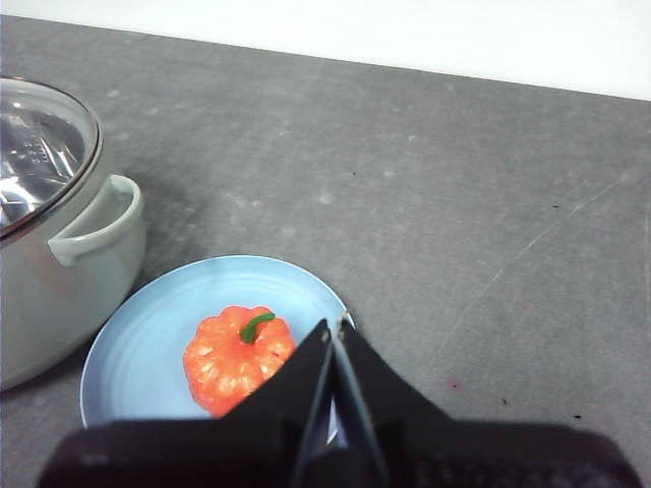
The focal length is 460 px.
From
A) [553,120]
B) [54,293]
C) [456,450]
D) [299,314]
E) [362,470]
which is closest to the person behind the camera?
[456,450]

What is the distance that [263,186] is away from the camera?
1.686ft

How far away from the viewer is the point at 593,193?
0.519m

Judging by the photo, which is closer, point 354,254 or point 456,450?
point 456,450

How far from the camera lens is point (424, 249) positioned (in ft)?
1.490

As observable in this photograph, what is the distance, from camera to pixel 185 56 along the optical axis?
731 millimetres

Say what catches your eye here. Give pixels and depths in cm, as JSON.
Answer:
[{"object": "plate", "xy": [142, 351], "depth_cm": 36.3}, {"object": "pumpkin", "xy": [235, 359], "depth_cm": 30.1}]

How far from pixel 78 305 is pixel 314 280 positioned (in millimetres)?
176

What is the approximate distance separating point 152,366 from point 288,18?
1.900 feet

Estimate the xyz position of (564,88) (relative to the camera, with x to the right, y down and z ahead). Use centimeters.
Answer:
(34.5, -23.1, 69.0)

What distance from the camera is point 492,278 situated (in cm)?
43.1

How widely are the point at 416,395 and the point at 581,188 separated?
520 mm

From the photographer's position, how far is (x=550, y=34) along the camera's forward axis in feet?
2.113

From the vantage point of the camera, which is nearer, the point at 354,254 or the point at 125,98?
the point at 354,254

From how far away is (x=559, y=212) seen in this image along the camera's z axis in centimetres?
49.4

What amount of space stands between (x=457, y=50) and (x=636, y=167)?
30.1cm

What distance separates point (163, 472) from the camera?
0.052 meters

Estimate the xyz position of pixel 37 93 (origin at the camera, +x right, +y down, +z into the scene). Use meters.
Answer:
(-0.248, -0.125, 0.384)
